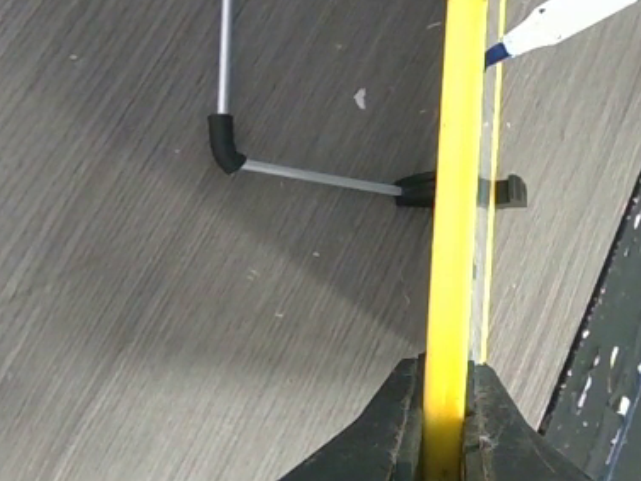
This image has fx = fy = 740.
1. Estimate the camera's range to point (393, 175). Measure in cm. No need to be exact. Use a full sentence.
Measured from the camera, point (393, 175) is 38 cm away.
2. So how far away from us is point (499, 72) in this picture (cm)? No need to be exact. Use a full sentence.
The scene depth at point (499, 72) is 41 cm.
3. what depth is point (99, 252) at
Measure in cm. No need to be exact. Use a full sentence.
The distance from the camera to point (99, 252) comes out to 32 cm.
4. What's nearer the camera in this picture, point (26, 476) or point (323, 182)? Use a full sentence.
When point (26, 476) and point (323, 182) are compared by distance to the camera, the closer is point (26, 476).
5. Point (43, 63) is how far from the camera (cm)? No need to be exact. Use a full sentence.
The distance from the camera to point (43, 63) comes out to 32 cm.
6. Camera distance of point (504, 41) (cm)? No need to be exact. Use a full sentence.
The scene depth at point (504, 41) is 15 cm.
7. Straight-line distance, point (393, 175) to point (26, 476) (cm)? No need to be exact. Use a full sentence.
The straight-line distance between point (393, 175) and point (26, 476) is 21 cm.
